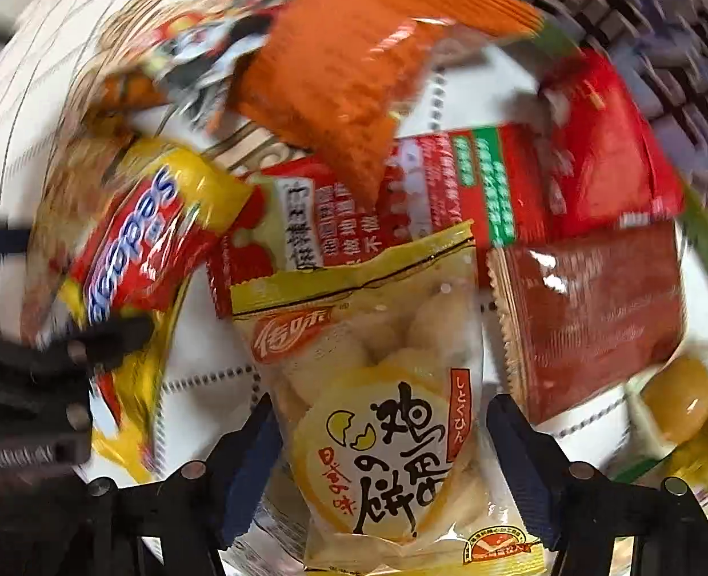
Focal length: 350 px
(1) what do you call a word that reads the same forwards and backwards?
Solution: a palindrome
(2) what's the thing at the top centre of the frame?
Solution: a shiny orange wrapper
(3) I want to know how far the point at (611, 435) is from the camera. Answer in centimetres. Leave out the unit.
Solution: 11.2
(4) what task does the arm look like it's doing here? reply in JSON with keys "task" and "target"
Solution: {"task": "grasping or picking up an item from a pile", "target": "clear and yellow snack bag"}
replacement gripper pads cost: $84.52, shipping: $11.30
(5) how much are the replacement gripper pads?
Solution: $84.52
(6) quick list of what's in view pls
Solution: assorted snack packets, black gripper fingers, white surface with dotted lines
